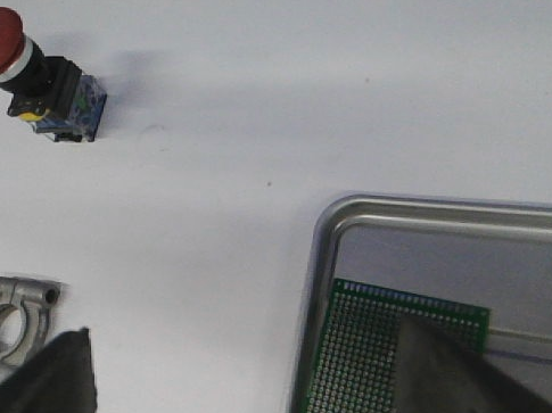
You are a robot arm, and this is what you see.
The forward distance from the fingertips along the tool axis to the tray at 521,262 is 10 centimeters.
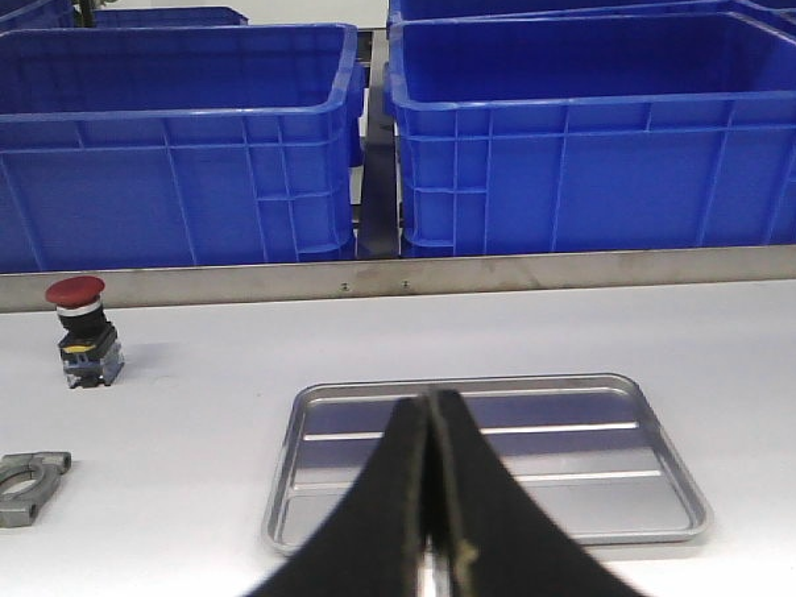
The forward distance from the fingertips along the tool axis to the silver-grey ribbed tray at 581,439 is 25 centimeters.
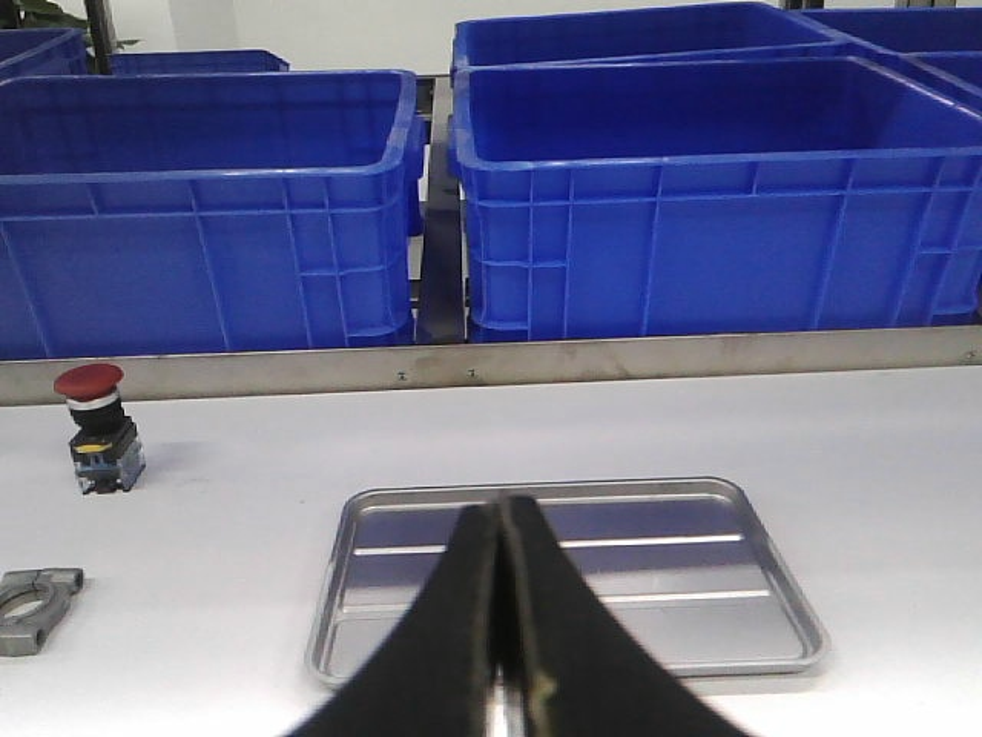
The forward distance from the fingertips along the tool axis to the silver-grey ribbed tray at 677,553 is 25 centimeters.
